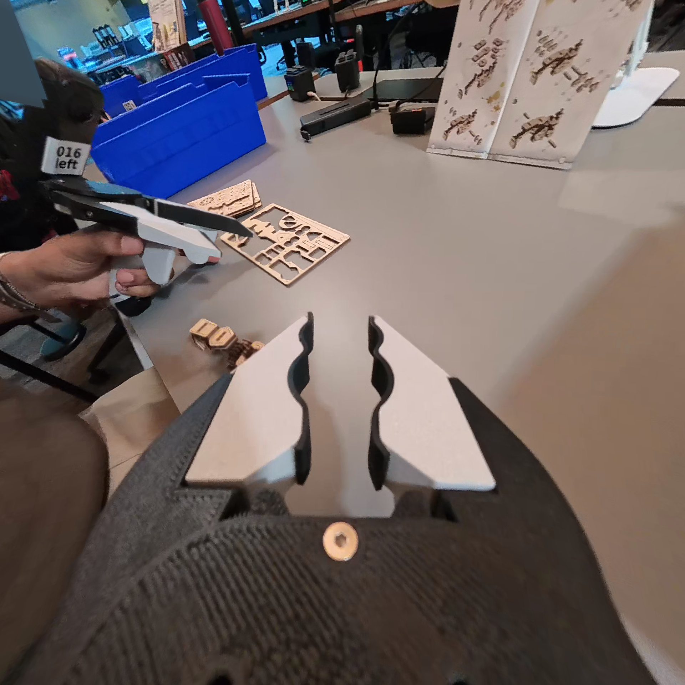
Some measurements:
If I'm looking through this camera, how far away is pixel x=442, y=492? 62 mm.
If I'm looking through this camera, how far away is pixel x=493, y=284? 229 mm.
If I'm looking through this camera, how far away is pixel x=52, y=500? 212 mm.
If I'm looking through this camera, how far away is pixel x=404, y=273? 261 mm.
